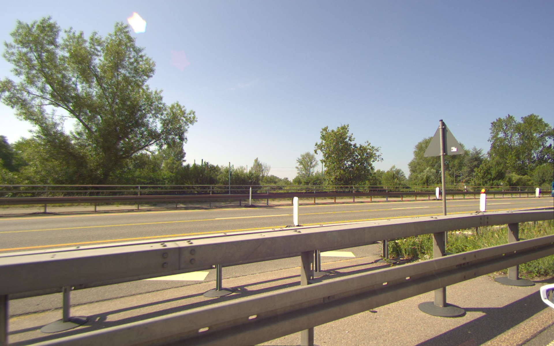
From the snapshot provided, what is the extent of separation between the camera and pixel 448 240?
6243 mm

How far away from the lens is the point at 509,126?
70.5 m

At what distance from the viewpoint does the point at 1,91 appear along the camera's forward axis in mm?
18595

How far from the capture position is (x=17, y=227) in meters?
9.68

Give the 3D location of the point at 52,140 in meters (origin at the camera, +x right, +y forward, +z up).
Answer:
(-14.94, 18.71, 2.17)

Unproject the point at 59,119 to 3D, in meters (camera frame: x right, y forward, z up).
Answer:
(-15.26, 19.76, 3.70)

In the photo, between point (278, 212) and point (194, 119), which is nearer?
point (278, 212)

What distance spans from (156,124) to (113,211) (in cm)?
1096

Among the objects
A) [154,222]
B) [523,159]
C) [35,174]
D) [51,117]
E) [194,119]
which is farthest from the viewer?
[523,159]

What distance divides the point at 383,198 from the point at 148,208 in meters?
20.2

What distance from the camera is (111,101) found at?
1950 centimetres

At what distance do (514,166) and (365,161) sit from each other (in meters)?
61.0

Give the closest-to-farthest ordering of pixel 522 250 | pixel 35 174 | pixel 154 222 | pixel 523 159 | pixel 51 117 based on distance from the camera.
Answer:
pixel 522 250
pixel 154 222
pixel 35 174
pixel 51 117
pixel 523 159

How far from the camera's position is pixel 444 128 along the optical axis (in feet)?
20.5

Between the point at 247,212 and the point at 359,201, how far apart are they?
10845 millimetres

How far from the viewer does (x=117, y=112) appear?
751 inches

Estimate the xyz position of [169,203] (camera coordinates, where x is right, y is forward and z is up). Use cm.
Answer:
(-690, 1789, -171)

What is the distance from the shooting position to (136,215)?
12956 millimetres

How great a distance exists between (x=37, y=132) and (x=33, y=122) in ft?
10.1

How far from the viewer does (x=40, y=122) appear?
1800cm

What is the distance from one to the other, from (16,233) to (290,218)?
9.70 m

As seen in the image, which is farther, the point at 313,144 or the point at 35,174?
the point at 313,144

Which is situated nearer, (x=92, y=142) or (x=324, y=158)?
(x=92, y=142)
